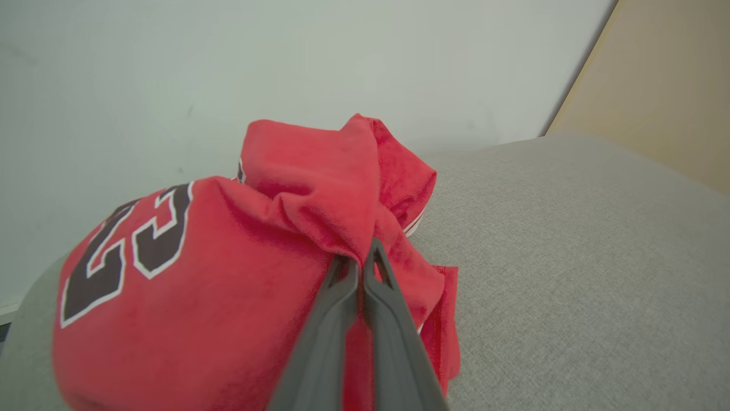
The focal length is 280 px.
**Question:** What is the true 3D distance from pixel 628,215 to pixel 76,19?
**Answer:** about 62.3 cm

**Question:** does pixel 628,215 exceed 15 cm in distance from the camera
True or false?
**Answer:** true

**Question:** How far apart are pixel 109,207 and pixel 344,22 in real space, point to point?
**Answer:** about 45.2 cm

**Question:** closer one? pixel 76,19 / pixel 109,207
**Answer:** pixel 76,19

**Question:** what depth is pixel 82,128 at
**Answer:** about 33.0 cm

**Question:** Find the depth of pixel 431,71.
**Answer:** about 56.7 cm

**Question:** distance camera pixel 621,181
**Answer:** about 34.3 cm

